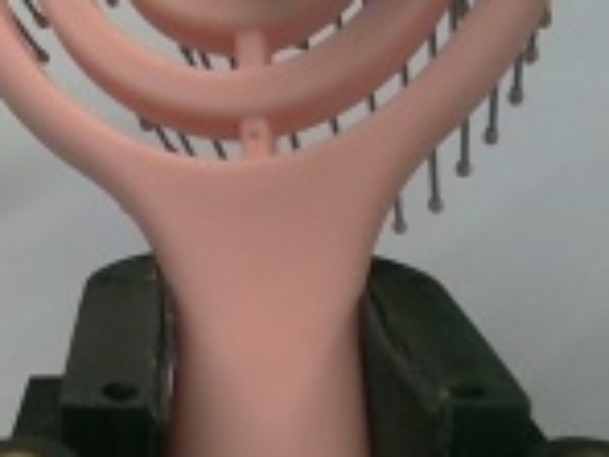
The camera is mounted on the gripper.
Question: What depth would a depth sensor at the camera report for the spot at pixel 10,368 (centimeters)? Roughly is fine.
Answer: 23 centimetres

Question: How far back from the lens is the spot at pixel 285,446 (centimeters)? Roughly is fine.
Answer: 8 centimetres

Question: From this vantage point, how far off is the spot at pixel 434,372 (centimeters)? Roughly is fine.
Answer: 7 centimetres

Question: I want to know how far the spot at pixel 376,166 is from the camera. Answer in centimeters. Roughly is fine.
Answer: 9 centimetres

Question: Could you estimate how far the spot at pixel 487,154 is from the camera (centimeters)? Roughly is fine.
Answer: 32 centimetres

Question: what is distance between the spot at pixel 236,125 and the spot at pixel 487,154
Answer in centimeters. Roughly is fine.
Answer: 24 centimetres

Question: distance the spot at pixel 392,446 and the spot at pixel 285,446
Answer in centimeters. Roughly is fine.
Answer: 1 centimetre

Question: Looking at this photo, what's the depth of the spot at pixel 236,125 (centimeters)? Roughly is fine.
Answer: 9 centimetres

